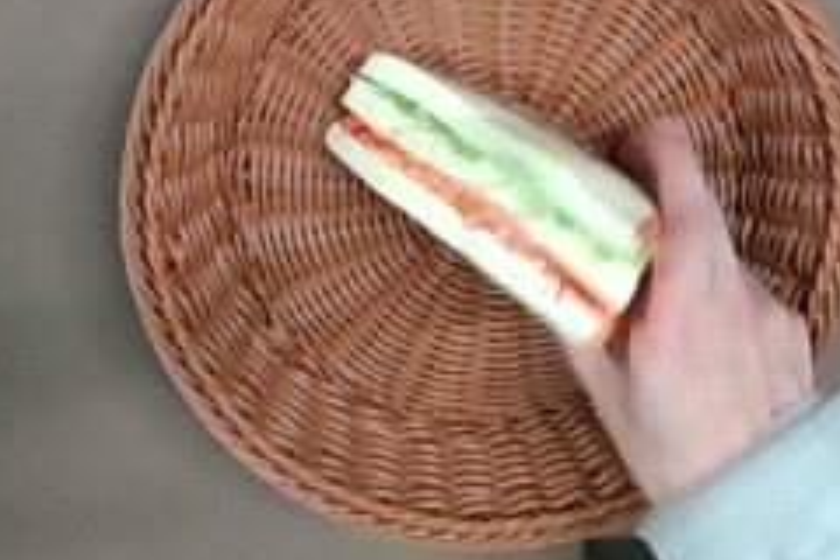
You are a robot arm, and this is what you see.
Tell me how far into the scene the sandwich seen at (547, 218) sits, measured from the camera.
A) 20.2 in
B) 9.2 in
A
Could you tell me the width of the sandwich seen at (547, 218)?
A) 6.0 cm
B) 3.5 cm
A
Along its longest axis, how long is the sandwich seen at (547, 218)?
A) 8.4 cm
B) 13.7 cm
B
